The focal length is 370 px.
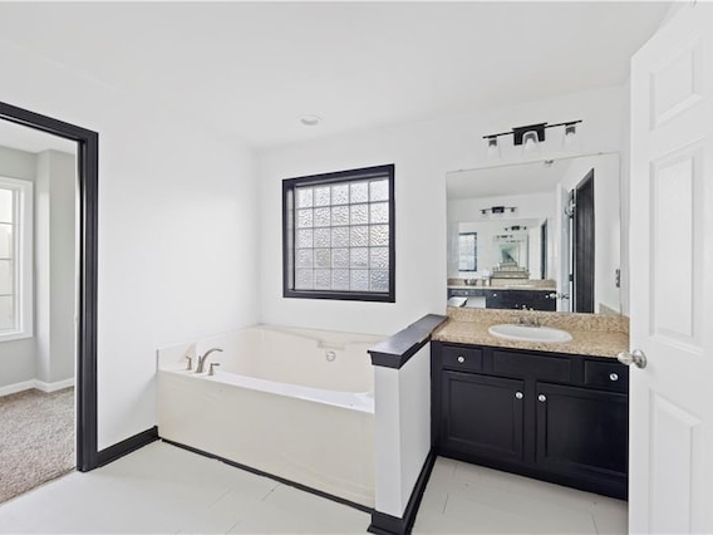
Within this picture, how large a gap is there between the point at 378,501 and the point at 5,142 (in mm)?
4205

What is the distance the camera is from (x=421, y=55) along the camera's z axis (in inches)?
76.5

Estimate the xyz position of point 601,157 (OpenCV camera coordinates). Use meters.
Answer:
(1.60, -0.72, 2.34)

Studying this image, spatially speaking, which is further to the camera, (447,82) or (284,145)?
(284,145)

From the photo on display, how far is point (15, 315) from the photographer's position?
3576 mm

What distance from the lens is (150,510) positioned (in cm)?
188

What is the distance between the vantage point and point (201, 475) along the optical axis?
86.3 inches

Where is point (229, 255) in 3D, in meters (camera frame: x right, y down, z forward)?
(-1.12, -0.11, 3.26)

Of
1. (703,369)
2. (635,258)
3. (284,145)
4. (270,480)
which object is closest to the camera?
(703,369)

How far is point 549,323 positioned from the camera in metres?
2.48

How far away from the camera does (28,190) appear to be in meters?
3.57

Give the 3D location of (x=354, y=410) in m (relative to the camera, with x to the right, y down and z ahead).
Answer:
(-0.01, 0.73, 1.86)

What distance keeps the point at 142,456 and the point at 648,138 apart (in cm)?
314

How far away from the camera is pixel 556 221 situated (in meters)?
2.53

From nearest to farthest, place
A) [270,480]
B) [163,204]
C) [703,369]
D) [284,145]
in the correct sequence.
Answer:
1. [703,369]
2. [270,480]
3. [163,204]
4. [284,145]

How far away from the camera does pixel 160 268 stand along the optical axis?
2650 millimetres

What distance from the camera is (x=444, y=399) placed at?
226 cm

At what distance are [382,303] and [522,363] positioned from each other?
1.27m

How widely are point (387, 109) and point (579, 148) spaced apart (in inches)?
52.3

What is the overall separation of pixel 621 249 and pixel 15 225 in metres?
5.09

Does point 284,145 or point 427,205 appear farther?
point 284,145

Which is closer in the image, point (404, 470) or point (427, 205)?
point (404, 470)

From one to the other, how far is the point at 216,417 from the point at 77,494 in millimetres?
750
